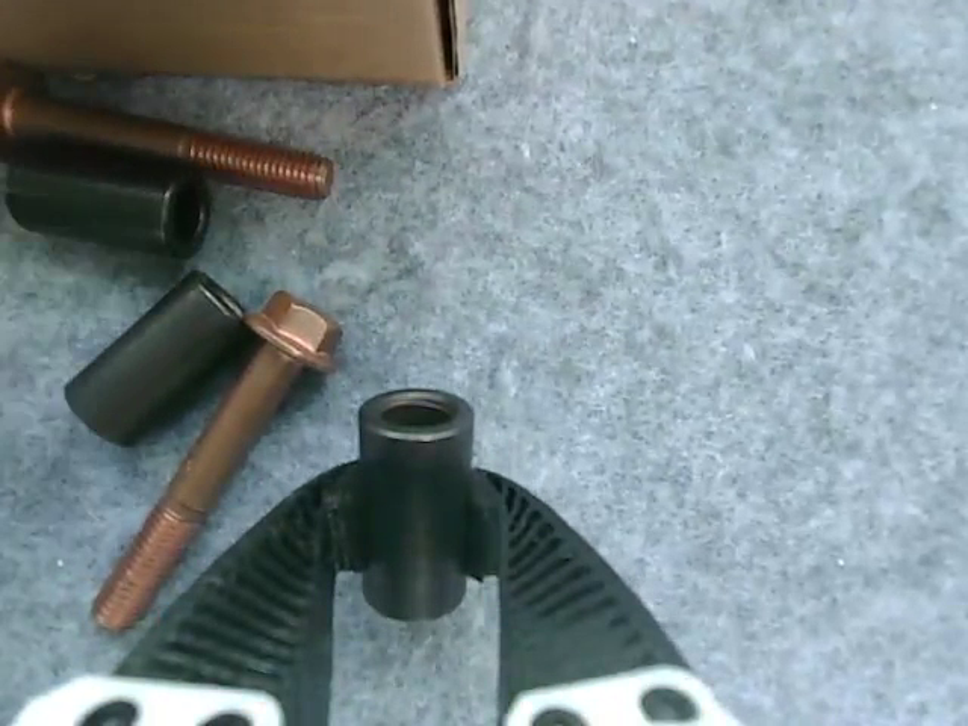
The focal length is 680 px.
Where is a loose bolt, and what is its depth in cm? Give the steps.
Location: (220, 452)
Endpoints: (97, 596), (310, 310)
Span in pixels = √((310 − 97)² + (596 − 310)²) = 357 px
Real span ≈ 7.1 cm
Depth = focal length × real span ÷ span in pixels = 680 × 7.1 ÷ 357 = 13.5 cm
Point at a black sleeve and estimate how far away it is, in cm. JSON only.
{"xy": [413, 448], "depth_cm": 10.2}
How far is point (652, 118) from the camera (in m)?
0.145
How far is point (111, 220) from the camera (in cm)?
13.5
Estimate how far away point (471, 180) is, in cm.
14.7
